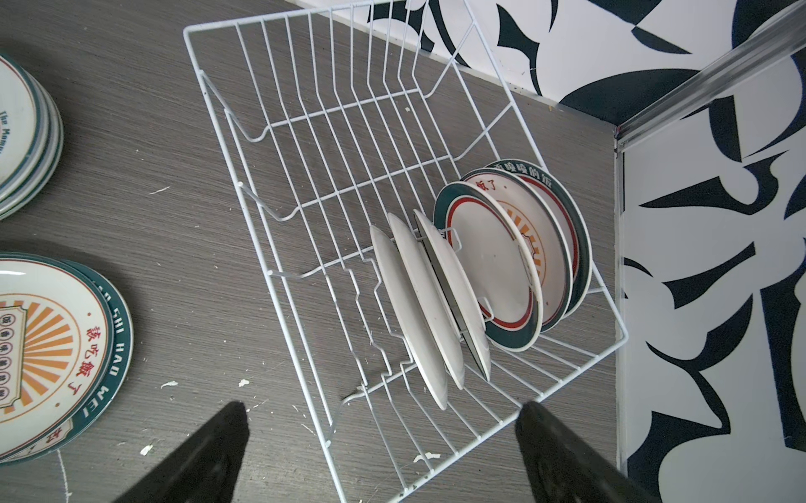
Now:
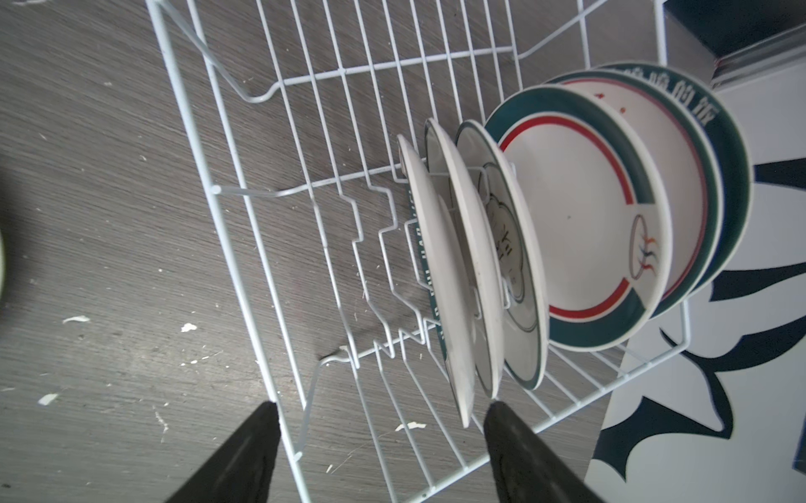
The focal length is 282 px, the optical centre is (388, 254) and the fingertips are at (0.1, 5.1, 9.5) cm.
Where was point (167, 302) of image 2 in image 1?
[229, 364]
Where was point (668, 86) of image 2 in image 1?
[527, 170]
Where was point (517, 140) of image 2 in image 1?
[455, 213]
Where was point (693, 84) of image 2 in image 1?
[536, 168]
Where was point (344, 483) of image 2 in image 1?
out of view
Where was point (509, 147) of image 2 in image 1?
[453, 218]
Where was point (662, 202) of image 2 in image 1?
[520, 239]
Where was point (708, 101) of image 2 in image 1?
[545, 176]
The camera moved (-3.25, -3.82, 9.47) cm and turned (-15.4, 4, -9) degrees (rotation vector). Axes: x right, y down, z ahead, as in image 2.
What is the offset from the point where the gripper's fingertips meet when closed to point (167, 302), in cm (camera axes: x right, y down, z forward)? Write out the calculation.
Match in image 1: (229, 364)
Lens distortion: small, but non-square pixels can throw off triangulation
Depth by eye ≈ 23.6 cm
Right of the camera ≈ -18.4 cm
Down from the camera ≈ 3.7 cm
Offset = (right, down, depth) - fingertips = (-18.4, 3.7, 23.6) - (0.1, 5.1, 9.5) = (-18.5, -1.4, 14.1) cm
Would closing now pinch that exact spot? no
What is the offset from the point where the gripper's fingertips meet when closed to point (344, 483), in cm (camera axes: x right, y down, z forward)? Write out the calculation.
Match in image 1: out of view, so can't triangulate
Depth by eye ≈ 28.7 cm
Right of the camera ≈ -4.4 cm
Down from the camera ≈ 21.8 cm
Offset = (right, down, depth) - fingertips = (-4.4, 21.8, 28.7) - (0.1, 5.1, 9.5) = (-4.5, 16.7, 19.2) cm
Would closing now pinch that exact spot? no
